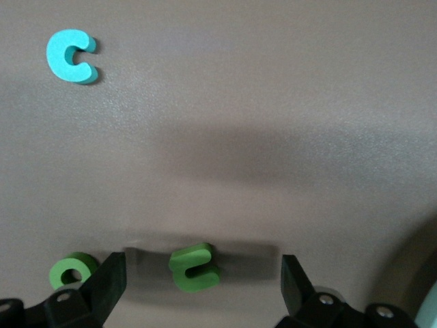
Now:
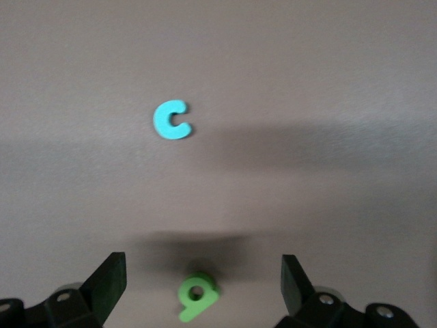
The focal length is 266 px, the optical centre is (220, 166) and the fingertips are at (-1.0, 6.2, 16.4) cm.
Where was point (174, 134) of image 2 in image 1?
[71, 75]
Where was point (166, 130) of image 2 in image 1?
[61, 68]
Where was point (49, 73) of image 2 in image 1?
out of view
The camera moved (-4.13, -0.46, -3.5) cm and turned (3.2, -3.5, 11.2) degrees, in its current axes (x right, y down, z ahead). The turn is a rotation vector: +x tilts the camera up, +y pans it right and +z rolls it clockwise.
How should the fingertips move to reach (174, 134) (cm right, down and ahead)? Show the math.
Match in image 1: (71, 75)
Lens distortion: small
Corrected for the turn = (71, 75) rotated by (-3.2, 3.5, -11.2) degrees = (81, 121)
Shift in x = 81 − 174 = -93 px
Pixels from centre = 81 − 220 = -139 px
Depth = (focal length × move right − pixels from centre × move ahead) / shift = (266 × (-4.13) − (-139) × (-3.5)) / (-93) = (-1098.58 − 486.5) / (-93) = -1585.08 / (-93) = 17.0 cm
Right of the camera = (x − centre x) × depth / focal length = (174 − 220) × 17.0 / 266 = -2.9 cm
Down from the camera = (y − centre y) × depth / focal length = (134 − 166) × 17.0 / 266 = -2.0 cm
Offset = (right, down, depth) − fingertips = (-2.9, -2.0, 17.0) − (-1.0, 6.2, 16.4) = (-1.9, -8.2, 0.6) cm
Between the fingers? no
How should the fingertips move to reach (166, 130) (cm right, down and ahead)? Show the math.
Match in image 1: (61, 68)
Lens distortion: small
Corrected for the turn = (61, 68) rotated by (-3.2, 3.5, -11.2) degrees = (71, 117)
Shift in x = 71 − 166 = -95 px
Pixels from centre = 71 − 220 = -149 px
Depth = (focal length × move right − pixels from centre × move ahead) / shift = (266 × (-4.13) − (-149) × (-3.5)) / (-95) = (-1098.58 − 521.5) / (-95) = -1620.08 / (-95) = 17.1 cm
Right of the camera = (x − centre x) × depth / focal length = (166 − 220) × 17.1 / 266 = -3.5 cm
Down from the camera = (y − centre y) × depth / focal length = (130 − 166) × 17.1 / 266 = -2.3 cm
Offset = (right, down, depth) − fingertips = (-3.5, -2.3, 17.1) − (-1.0, 6.2, 16.4) = (-2.5, -8.5, 0.7) cm
Between the fingers? no
